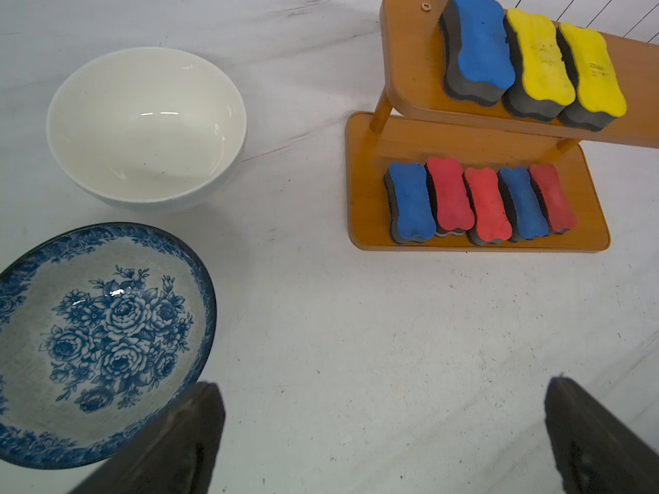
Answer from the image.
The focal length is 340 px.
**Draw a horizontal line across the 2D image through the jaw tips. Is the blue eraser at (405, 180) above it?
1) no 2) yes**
2) yes

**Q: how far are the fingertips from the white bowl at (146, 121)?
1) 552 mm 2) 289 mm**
2) 289 mm

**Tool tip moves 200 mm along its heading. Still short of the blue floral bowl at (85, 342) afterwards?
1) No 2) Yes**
1) No

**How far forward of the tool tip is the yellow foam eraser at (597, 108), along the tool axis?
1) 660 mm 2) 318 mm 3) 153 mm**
3) 153 mm

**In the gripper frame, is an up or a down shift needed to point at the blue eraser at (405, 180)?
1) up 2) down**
2) down

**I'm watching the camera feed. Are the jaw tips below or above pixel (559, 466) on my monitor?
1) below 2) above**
2) above

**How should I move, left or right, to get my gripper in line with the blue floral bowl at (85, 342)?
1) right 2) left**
2) left

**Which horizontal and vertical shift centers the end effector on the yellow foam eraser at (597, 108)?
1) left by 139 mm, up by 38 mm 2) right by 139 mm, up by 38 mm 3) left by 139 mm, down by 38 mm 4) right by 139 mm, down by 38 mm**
2) right by 139 mm, up by 38 mm

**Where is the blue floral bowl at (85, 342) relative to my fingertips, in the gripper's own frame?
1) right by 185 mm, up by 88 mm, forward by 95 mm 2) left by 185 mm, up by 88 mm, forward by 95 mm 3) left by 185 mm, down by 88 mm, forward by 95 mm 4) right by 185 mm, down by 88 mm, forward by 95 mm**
3) left by 185 mm, down by 88 mm, forward by 95 mm

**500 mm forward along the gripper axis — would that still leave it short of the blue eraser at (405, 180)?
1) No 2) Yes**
1) No

